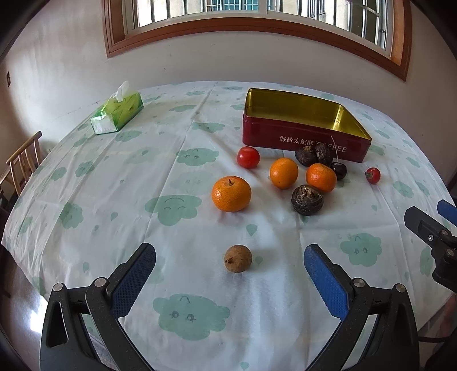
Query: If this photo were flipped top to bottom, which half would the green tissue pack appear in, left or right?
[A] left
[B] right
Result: [A]
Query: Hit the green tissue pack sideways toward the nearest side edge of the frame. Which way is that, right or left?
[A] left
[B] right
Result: [A]
